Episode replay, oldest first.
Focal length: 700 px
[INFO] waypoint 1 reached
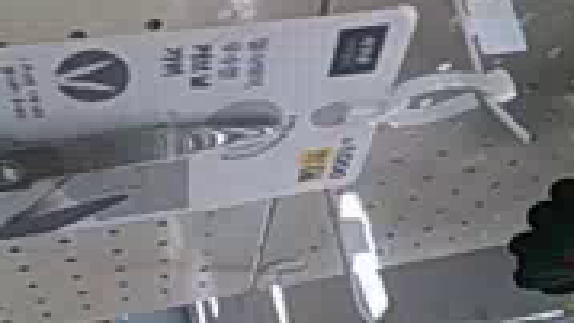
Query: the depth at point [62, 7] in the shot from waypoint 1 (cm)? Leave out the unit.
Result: 23.9
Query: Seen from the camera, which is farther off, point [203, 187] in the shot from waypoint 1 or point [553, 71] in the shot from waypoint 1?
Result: point [553, 71] in the shot from waypoint 1
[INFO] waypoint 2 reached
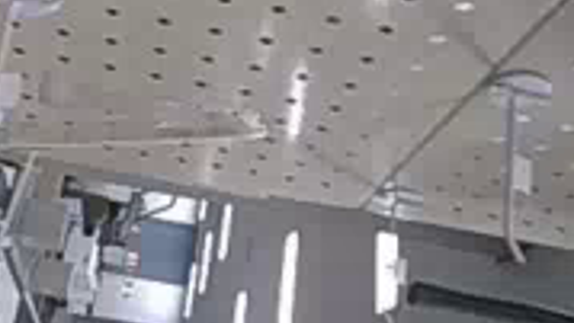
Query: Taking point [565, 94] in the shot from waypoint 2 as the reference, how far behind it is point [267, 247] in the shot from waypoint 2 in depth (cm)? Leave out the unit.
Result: 361.0
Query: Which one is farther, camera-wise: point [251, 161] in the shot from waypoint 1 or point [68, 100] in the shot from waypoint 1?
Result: point [251, 161] in the shot from waypoint 1
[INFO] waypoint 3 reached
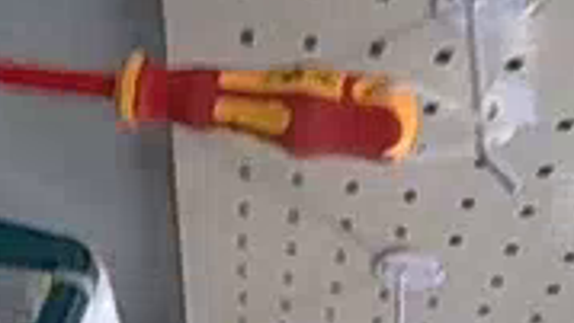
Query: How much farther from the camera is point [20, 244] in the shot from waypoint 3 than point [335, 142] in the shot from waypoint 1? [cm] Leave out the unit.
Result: 5.6
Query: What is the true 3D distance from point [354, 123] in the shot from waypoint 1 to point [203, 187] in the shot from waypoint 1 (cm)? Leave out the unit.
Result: 4.5
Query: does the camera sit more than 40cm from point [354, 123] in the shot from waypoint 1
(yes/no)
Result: no
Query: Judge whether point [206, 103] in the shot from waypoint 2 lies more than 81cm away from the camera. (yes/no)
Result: no
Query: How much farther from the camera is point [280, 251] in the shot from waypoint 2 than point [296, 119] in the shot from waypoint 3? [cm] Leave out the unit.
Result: 369.2
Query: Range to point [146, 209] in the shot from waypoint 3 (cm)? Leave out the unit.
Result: 46.2
